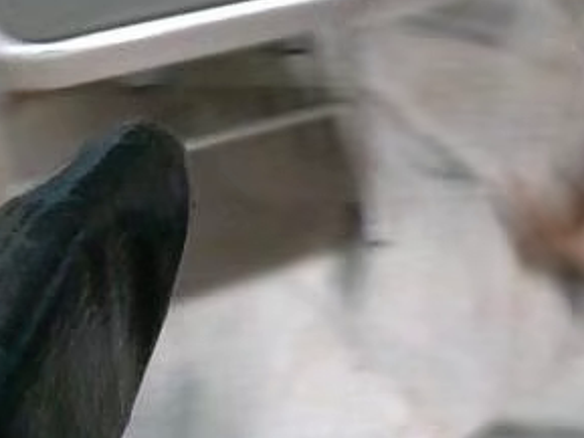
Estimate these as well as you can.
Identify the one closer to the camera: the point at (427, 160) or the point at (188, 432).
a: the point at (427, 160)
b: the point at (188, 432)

b

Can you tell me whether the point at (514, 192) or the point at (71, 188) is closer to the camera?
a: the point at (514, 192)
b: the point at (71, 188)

b

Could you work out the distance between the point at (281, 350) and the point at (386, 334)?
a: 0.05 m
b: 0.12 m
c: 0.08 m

b

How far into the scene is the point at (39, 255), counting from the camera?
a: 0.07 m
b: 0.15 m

a

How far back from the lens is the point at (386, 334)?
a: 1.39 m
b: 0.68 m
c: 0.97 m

c

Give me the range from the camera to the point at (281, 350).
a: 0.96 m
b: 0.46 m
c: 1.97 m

a

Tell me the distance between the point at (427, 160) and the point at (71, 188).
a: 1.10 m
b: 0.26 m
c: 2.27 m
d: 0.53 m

a

